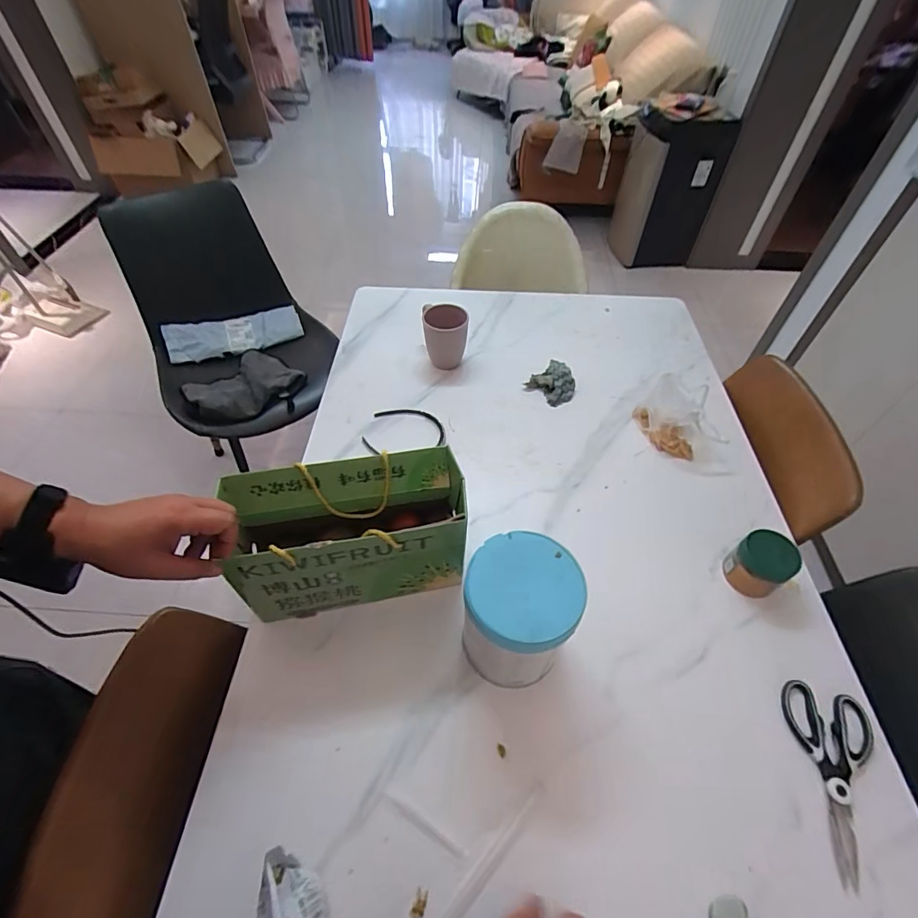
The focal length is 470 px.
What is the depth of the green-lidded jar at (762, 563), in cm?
67.3
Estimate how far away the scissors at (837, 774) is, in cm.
53.9
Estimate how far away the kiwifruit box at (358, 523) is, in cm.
62.4
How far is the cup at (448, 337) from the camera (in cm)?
96.3
